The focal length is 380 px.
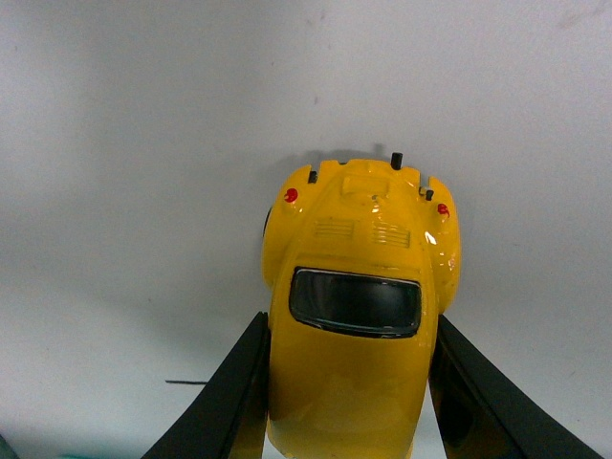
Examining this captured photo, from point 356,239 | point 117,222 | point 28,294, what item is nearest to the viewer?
point 356,239

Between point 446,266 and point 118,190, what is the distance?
94 millimetres

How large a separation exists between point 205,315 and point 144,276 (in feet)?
0.080

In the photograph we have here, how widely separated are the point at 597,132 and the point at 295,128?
0.068m

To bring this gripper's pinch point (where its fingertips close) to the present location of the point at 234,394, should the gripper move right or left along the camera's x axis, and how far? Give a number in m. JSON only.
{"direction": "left", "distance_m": 0.021}

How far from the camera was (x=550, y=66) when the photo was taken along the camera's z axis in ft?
0.260

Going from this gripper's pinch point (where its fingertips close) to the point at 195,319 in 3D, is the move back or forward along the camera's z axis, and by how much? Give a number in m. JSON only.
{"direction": "forward", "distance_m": 0.034}

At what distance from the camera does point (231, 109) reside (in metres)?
0.095

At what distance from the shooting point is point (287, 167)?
0.100 m

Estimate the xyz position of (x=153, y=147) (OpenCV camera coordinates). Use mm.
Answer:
(-42, -24, 105)

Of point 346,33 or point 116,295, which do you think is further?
point 116,295

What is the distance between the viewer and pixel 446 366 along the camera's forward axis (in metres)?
0.080

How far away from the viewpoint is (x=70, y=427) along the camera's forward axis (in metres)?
0.202

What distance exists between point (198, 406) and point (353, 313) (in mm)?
32

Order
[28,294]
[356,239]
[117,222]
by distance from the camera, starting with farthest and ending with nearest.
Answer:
[28,294]
[117,222]
[356,239]

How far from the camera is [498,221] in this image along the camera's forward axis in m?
0.097

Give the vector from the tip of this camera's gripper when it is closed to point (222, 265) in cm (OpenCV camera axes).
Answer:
(-3.5, -1.2, 1.8)

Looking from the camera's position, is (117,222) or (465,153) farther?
(117,222)

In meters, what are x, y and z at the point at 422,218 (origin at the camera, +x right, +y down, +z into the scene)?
(0.025, -0.003, 0.080)

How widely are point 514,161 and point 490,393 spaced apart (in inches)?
2.10

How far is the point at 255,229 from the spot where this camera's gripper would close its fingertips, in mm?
34

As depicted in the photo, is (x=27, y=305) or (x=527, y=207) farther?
(x=27, y=305)

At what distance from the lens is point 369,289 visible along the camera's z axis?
7.4 cm

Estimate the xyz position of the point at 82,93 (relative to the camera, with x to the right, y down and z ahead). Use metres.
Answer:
(-0.059, -0.038, 0.101)

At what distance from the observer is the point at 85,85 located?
0.326 ft

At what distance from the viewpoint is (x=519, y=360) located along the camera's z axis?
0.119 metres

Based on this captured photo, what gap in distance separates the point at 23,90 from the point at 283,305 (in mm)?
94
